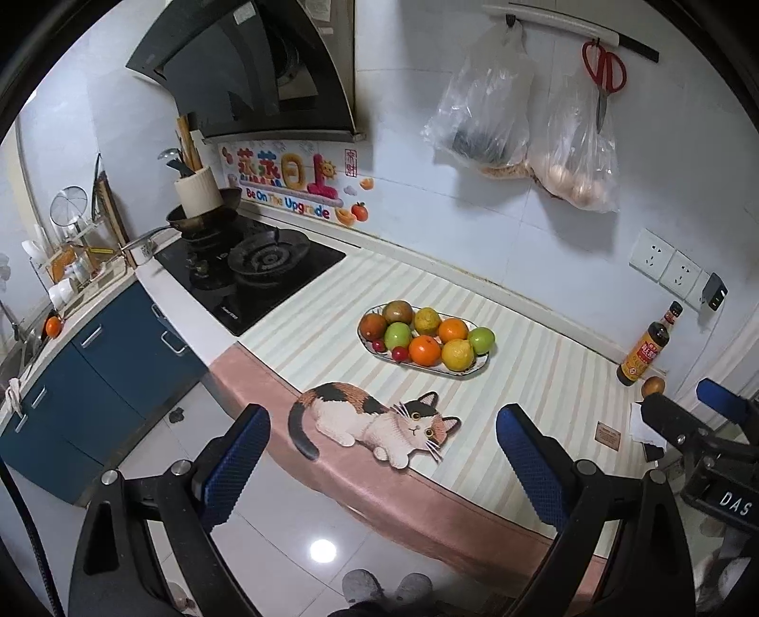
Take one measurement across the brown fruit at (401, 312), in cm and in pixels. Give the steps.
Physical size ≈ 6.3 cm
Endpoints: (383, 311), (413, 313)
Size in pixels = √((413 − 383)² + (313 − 311)²) = 30 px
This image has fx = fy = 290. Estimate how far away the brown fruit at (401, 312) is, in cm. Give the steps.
Depth = focal length × physical size ÷ size in pixels = 290 × 6.3 ÷ 30 = 60.9 cm
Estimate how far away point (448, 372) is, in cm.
55.1
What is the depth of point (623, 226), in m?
0.413
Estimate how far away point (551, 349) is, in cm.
61.0
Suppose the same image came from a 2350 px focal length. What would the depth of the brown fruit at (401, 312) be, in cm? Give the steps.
Depth = focal length × physical size ÷ size in pixels = 2350 × 6.3 ÷ 30 = 493.5 cm
